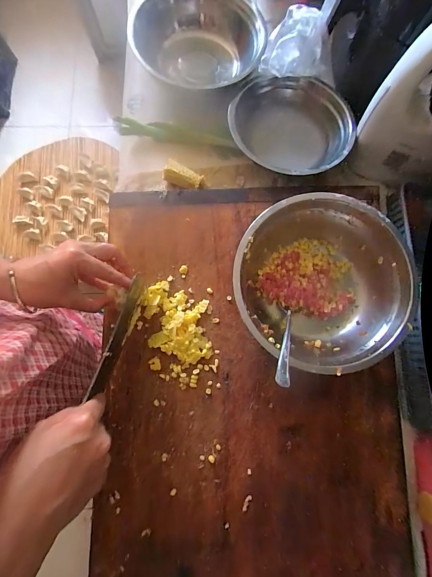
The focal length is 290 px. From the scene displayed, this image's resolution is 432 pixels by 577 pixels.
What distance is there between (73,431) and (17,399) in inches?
2.51

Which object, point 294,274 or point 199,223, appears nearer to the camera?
point 294,274

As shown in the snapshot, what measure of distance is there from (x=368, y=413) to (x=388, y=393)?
0.120 feet

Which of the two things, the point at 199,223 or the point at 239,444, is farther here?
the point at 199,223

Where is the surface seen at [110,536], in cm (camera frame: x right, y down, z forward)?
(-12.6, 29.6, 34.7)

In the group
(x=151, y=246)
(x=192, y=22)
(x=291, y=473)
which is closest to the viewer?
(x=291, y=473)

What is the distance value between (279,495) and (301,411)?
0.10 metres

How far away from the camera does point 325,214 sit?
1.230ft

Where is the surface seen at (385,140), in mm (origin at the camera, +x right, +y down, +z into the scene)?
(236, -205, 403)

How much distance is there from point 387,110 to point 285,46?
181 millimetres

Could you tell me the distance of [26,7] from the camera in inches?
57.72

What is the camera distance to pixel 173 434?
37.0 cm

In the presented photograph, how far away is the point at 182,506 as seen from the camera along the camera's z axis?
35.1 centimetres

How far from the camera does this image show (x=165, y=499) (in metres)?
0.35

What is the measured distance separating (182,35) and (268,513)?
727 mm

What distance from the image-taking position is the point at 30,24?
1.51 meters

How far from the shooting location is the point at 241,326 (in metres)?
0.40

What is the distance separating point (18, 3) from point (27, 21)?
7.1cm

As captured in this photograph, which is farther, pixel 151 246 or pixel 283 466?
pixel 151 246

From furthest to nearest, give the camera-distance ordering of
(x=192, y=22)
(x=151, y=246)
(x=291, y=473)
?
(x=192, y=22) → (x=151, y=246) → (x=291, y=473)

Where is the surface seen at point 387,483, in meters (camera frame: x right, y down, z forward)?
(0.211, 0.239, 0.356)

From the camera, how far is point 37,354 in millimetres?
278

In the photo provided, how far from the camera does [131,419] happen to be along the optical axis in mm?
371
